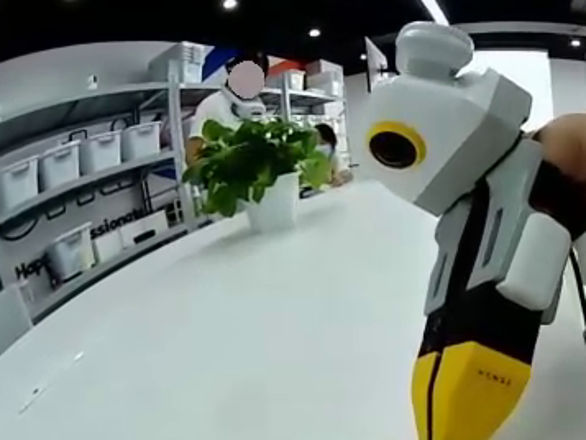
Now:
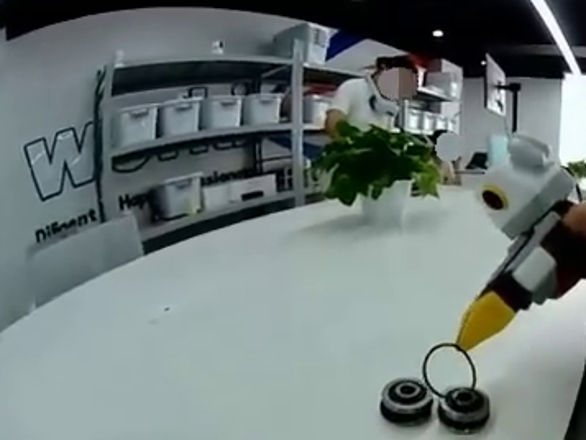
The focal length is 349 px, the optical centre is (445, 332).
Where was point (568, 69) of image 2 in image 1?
hidden
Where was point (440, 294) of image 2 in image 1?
[349, 292]
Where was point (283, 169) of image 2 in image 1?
[172, 203]
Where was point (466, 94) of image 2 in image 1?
[349, 91]
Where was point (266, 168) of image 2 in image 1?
[155, 205]
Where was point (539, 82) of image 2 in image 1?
hidden
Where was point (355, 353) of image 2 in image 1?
[238, 410]
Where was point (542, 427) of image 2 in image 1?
out of view
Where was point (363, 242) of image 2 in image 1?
[249, 253]
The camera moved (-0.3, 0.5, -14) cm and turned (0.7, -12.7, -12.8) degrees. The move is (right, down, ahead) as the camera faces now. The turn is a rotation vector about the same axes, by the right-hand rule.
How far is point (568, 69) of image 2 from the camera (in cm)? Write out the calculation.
Same point in image 1: hidden, so can't triangulate
Depth by eye ≈ 426.6 cm
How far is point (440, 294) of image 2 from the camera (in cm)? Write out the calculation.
Same point in image 1: (349, 292)
Lens distortion: small
Without the rotation = (349, 292) rotated by (-0.7, 12.7, 12.8) degrees = (438, 286)
Shift in y = 286 − 294 = -8 px, too small to triangulate
Depth by eye ≈ 50.8 cm
